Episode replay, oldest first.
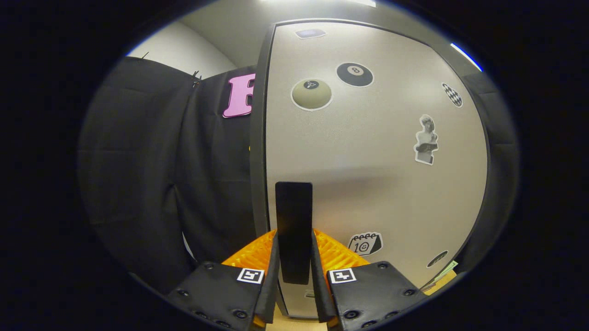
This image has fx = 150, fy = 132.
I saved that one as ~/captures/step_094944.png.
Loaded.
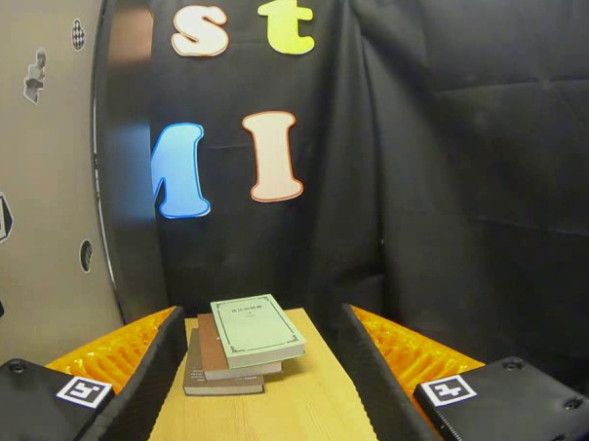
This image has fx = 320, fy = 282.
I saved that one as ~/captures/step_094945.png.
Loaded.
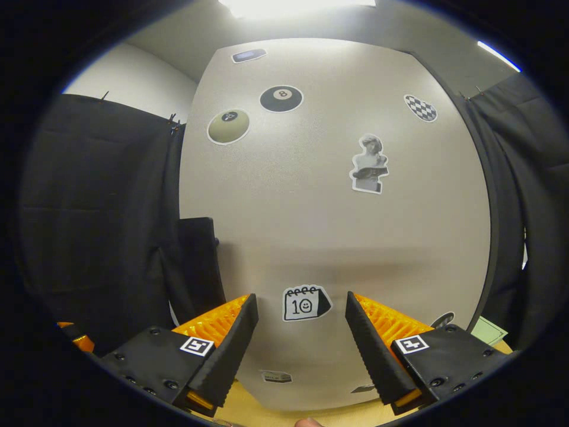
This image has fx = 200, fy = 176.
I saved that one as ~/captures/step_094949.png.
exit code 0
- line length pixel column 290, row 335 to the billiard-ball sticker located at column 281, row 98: 249 mm
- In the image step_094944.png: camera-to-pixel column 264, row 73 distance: 146 mm
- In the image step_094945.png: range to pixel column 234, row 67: 771 mm
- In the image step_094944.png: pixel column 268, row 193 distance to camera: 151 mm
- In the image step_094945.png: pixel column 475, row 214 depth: 643 mm
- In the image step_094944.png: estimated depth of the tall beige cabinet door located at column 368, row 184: 133 mm
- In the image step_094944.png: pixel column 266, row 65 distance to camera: 145 mm
